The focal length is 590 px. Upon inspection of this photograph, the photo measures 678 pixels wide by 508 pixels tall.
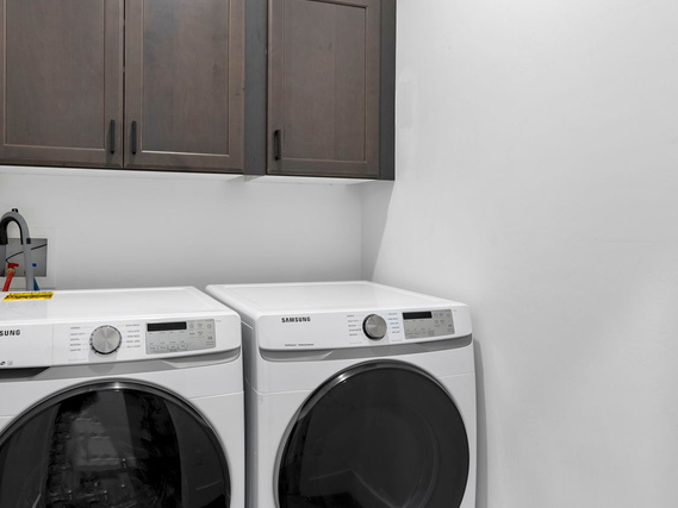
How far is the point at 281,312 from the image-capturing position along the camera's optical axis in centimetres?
158

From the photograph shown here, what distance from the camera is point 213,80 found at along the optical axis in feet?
6.31

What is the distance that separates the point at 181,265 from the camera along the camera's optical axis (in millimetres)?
2222

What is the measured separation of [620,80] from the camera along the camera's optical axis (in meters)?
1.32

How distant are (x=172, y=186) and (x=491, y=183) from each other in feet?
3.85

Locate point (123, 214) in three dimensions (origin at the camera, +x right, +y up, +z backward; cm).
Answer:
(-80, 15, -213)

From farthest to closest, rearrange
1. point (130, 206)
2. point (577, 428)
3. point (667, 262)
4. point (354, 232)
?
point (354, 232), point (130, 206), point (577, 428), point (667, 262)

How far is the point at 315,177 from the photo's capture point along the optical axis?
2113 millimetres

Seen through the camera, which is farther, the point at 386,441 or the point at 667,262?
the point at 386,441

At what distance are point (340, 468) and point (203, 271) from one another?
1.00m

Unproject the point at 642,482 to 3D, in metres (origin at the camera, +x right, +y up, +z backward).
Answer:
(0.63, -0.47, -1.29)

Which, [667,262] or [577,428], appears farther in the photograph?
[577,428]

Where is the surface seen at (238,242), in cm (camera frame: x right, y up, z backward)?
(-40, 5, -231)

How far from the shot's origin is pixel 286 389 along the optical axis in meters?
1.53

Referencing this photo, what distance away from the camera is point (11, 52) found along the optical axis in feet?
5.48

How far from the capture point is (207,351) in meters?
1.46

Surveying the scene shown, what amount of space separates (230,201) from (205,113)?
0.45 m

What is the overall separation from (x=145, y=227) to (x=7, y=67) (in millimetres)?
723

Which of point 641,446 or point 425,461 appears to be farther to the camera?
point 425,461

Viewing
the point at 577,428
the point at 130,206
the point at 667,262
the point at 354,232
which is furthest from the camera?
the point at 354,232

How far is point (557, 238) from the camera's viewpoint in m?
1.49

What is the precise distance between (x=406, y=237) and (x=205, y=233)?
772mm

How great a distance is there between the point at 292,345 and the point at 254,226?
90 centimetres
